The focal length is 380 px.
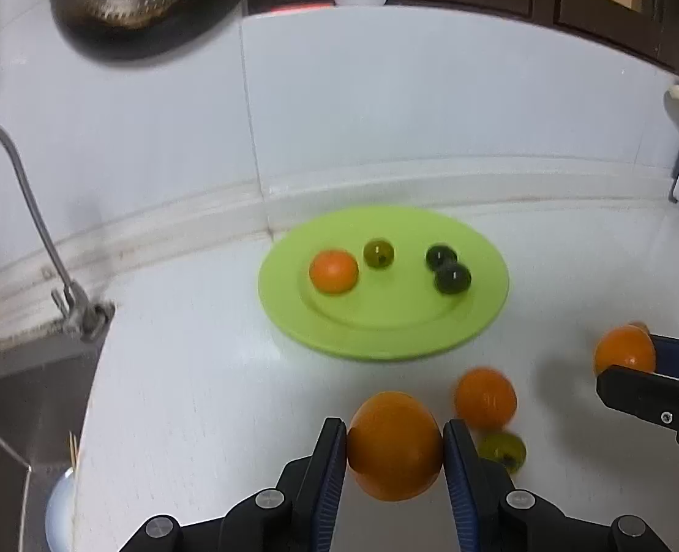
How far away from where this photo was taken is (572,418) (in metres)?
0.204

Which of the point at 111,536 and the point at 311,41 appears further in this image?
the point at 311,41

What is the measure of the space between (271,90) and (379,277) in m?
0.222

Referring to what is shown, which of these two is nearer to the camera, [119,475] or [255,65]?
[119,475]

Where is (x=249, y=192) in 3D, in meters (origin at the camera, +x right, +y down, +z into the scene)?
(-0.103, -0.096, 0.412)

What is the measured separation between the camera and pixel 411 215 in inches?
15.62

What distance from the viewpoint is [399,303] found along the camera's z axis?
0.306 m

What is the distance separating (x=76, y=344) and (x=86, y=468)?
0.174m

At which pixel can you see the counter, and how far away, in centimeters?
[203,396], 25.3 centimeters

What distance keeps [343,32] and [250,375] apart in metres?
0.332

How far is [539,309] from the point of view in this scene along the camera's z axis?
0.294 metres

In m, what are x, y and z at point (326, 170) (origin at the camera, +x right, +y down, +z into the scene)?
(-0.017, -0.120, 0.416)

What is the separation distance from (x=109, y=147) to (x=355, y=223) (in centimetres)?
29.0

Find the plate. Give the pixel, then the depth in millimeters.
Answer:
[485,310], 274 millimeters

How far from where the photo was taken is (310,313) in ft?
0.965

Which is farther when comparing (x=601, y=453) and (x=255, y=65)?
(x=255, y=65)

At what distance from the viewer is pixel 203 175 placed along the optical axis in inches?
15.34

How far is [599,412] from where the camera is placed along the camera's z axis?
0.668 ft

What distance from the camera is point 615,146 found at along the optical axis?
1.466 ft
